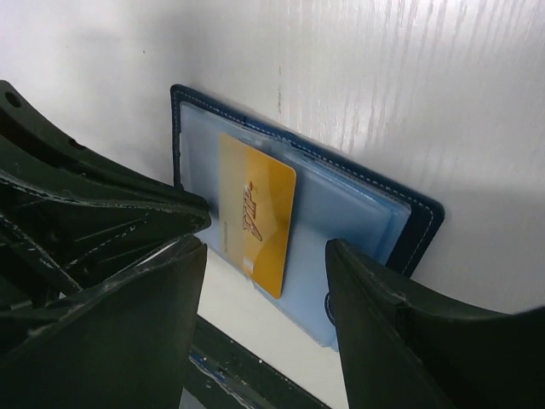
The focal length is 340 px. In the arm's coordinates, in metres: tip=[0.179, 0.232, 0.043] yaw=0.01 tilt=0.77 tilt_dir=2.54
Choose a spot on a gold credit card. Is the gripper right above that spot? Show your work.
Gold credit card: pixel (256, 182)
Where the gripper would land: (298, 221)
Offset right in the image ≈ -0.024 m
Offset up in the image ≈ 0.016 m
Image right, in the arm's axes = (cos(yaw), sin(yaw)) = (cos(0.01), sin(0.01)) = (1.000, 0.010)
Image up, in the arm's axes = (-sin(yaw), cos(yaw)) = (-0.010, 1.000)
Move = offset right × image right + offset up × image up = -0.024 × (1.000, 0.010) + 0.016 × (-0.010, 1.000) = (-0.024, 0.016) m
New position = tip + move = (0.179, 0.232) + (-0.024, 0.016) = (0.155, 0.248) m
Distance to move = √((-0.024)² + 0.016²) = 0.029 m
Lined up (within 0.02 m)? 0.029 ≥ 0.02, so no
